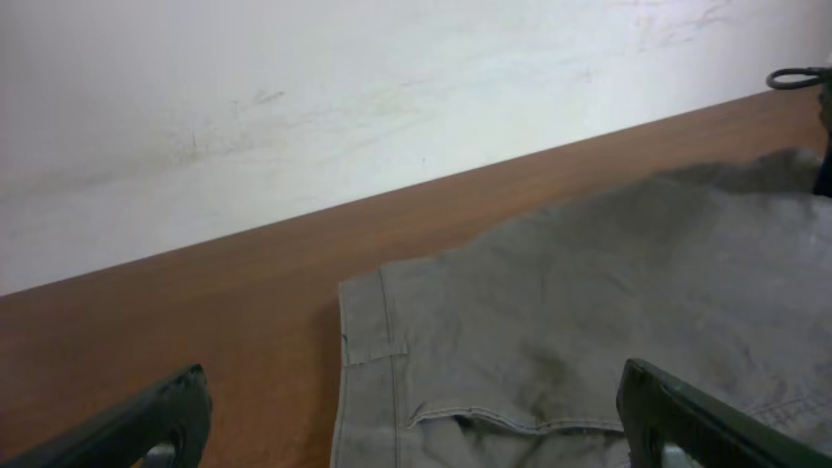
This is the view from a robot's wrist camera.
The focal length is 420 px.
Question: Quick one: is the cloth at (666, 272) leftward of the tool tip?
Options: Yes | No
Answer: No

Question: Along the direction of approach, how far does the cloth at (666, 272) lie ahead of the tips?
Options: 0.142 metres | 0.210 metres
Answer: 0.210 metres

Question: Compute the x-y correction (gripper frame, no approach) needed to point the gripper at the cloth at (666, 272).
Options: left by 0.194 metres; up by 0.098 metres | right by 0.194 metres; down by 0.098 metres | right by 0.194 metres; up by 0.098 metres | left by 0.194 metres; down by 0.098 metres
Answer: right by 0.194 metres; down by 0.098 metres

